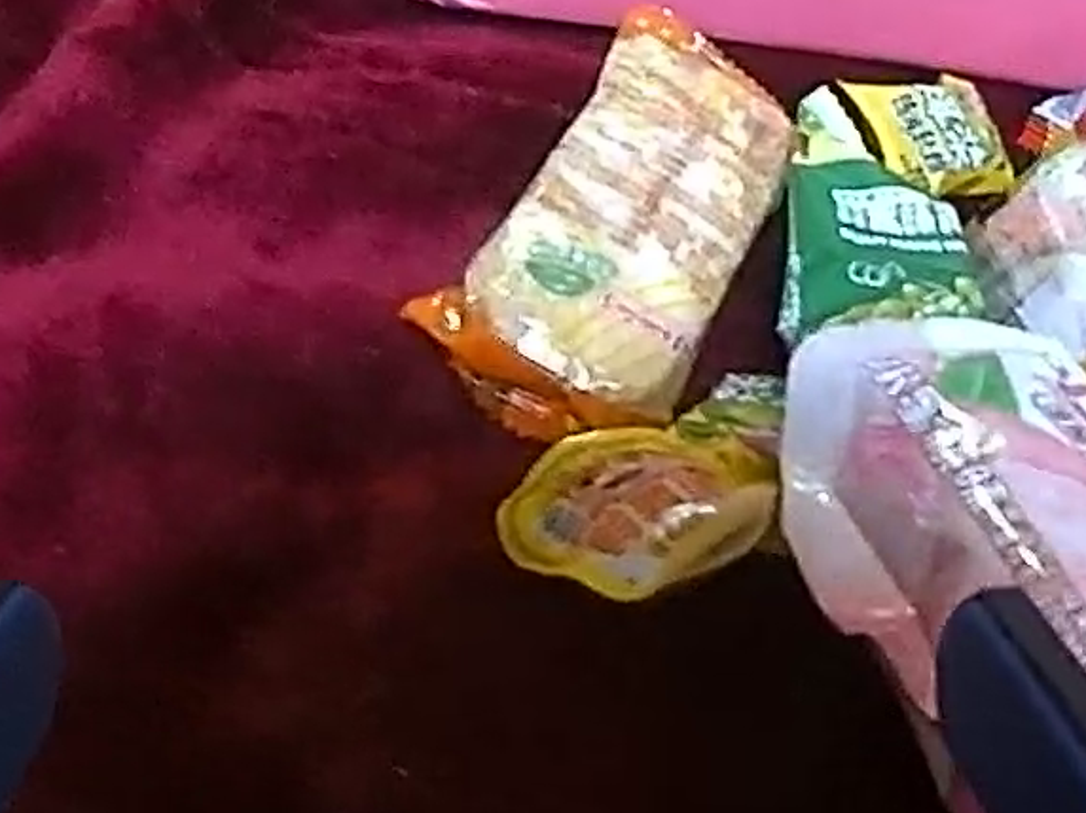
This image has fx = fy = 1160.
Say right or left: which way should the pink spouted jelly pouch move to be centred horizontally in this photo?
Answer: Left
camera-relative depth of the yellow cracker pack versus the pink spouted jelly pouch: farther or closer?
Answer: Farther
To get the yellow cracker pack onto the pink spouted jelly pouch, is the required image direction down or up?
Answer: Down
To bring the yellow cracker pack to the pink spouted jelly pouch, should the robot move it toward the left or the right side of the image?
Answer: Right
